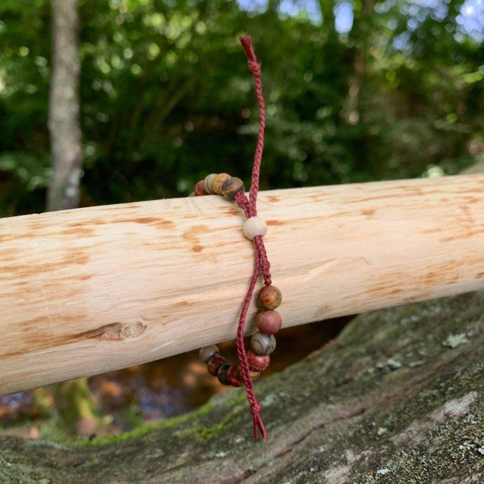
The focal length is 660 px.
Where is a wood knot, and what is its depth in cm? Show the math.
Pixel: (118, 331)
Endpoints: (87, 334), (145, 327)
Size in the image = sqrt((145 - 87)^2 + (334 - 327)^2) = 58 px
Actual size ≈ 1.8 cm
Depth = focal length * actual size / size in the image = 660 * 1.8 / 58 = 20.5 cm
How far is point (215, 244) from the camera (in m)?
0.220
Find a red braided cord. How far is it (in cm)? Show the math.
Pixel: (258, 241)
Endpoints: (250, 39), (255, 438)
Size in the image = sqrt((255 - 250)^2 + (438 - 39)^2) = 399 px
Actual size ≈ 13.9 cm
Depth = focal length * actual size / size in the image = 660 * 13.9 / 399 = 23.0 cm
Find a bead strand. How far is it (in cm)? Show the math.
Pixel: (264, 299)
Endpoints: (232, 177), (251, 380)
Size in the image = sqrt((251 - 232)^2 + (380 - 177)^2) = 204 px
Actual size ≈ 7.2 cm
Depth = focal length * actual size / size in the image = 660 * 7.2 / 204 = 23.3 cm
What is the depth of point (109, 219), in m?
0.216
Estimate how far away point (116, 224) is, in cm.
21.5
